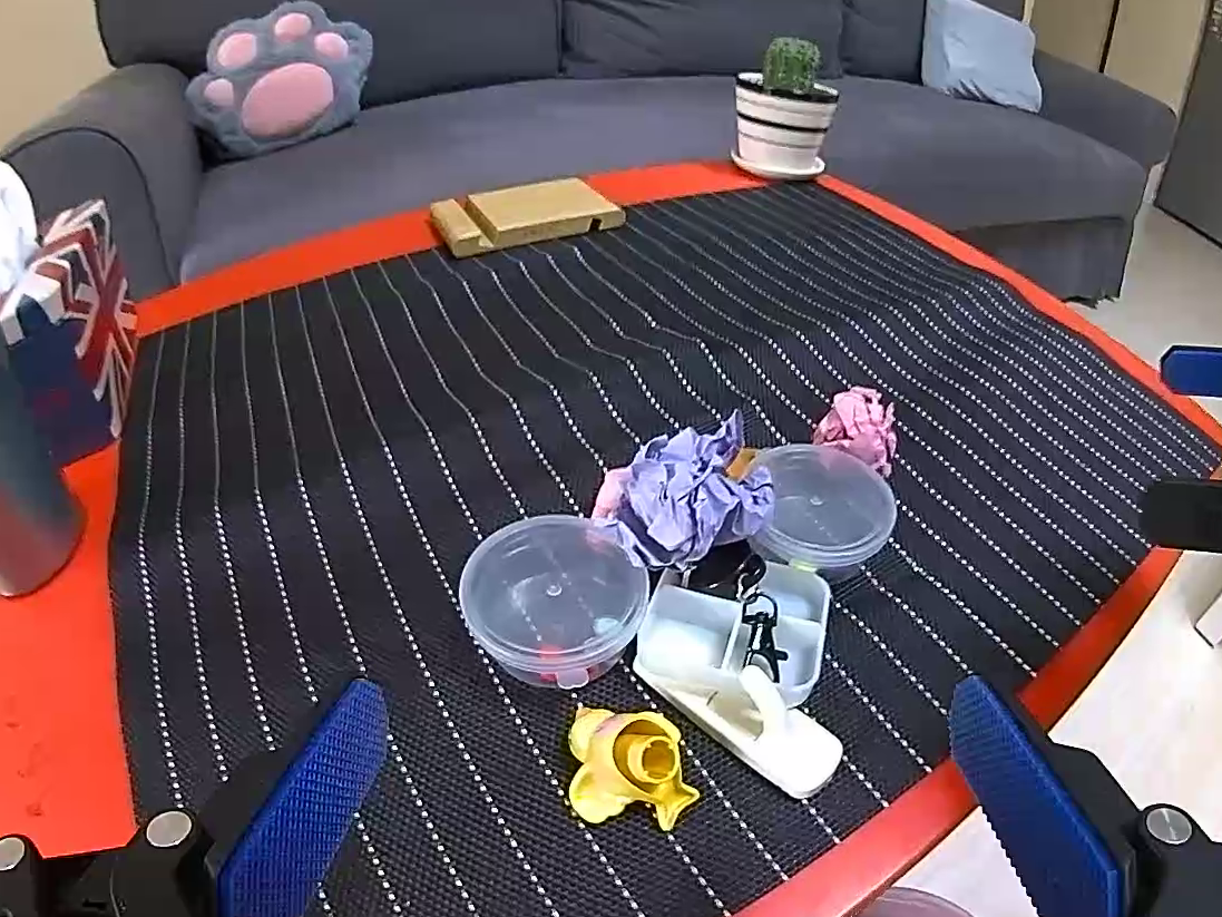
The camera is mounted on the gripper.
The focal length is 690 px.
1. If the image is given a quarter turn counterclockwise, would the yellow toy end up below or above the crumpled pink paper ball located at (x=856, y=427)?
Below
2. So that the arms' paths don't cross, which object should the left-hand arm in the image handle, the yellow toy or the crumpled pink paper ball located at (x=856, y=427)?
The yellow toy
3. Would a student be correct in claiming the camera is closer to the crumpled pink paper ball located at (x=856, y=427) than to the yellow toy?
No
